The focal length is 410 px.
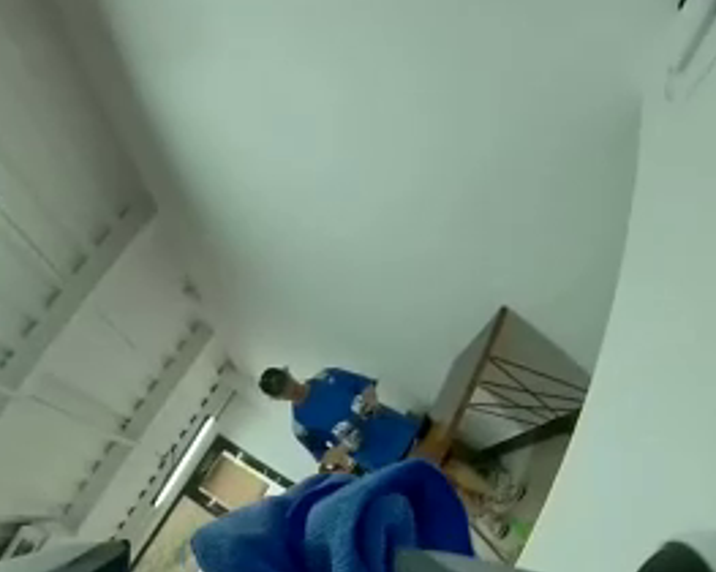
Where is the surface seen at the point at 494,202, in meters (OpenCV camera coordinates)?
(0.399, -0.245, 1.225)

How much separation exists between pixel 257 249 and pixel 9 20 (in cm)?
154.3

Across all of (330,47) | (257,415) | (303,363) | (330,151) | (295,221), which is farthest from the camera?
(257,415)

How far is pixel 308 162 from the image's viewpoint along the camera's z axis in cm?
145.1

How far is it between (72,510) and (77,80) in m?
3.385

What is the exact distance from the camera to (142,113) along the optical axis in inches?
63.45

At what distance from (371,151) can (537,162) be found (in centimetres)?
48.7

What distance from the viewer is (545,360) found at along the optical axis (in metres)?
1.566

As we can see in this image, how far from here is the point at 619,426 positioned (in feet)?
1.308

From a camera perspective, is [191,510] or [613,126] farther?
[191,510]

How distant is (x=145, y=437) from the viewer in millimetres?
3150

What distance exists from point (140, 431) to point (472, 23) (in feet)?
11.906

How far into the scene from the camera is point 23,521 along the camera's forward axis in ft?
7.155

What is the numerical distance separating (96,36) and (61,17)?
0.681ft

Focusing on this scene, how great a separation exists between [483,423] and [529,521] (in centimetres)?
70.5

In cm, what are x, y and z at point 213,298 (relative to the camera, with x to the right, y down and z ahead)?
(-111.0, 7.9, 305.8)

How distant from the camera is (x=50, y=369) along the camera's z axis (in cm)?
206.0

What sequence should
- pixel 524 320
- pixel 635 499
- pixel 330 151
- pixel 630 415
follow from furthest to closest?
pixel 524 320
pixel 330 151
pixel 630 415
pixel 635 499

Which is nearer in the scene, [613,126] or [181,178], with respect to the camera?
[613,126]

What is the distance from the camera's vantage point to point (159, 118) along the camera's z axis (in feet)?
5.252

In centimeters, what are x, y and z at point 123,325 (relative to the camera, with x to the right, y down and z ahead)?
(-168.1, 25.4, 265.1)

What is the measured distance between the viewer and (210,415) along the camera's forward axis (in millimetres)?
3809

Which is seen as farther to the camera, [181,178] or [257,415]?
[257,415]
